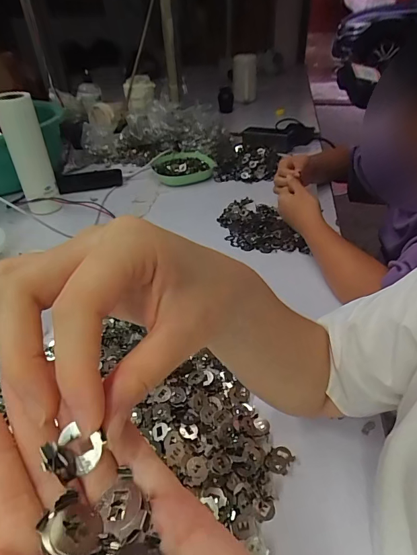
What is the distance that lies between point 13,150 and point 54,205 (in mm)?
128

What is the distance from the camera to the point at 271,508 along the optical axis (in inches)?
12.31

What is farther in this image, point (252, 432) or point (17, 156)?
point (17, 156)

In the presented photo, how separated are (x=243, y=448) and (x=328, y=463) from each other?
0.079m

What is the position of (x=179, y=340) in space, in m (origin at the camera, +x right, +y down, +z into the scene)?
(-0.011, 0.025, 0.145)

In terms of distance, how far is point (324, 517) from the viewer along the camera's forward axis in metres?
0.304

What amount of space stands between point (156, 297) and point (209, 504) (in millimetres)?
232

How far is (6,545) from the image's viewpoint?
0.382 ft

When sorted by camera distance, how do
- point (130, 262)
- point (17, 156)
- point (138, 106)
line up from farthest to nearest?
point (138, 106)
point (17, 156)
point (130, 262)

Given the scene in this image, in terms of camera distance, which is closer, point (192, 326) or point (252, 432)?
point (192, 326)

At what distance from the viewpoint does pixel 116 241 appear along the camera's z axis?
13.4 centimetres

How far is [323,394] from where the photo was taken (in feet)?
1.017

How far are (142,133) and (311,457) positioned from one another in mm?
890

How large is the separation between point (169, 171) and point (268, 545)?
2.531ft

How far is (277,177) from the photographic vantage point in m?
0.672

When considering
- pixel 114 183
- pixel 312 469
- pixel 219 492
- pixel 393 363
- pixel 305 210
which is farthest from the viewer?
pixel 114 183

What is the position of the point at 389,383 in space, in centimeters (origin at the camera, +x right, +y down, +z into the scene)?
(12.8, 7.6, 26.4)

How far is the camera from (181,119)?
3.322 feet

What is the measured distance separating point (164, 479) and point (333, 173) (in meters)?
0.779

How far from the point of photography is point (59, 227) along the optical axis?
76.8 centimetres

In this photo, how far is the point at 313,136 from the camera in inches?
42.87

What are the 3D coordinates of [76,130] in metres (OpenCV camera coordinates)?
(-0.383, -0.426, 1.079)

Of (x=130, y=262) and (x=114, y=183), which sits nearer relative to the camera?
(x=130, y=262)
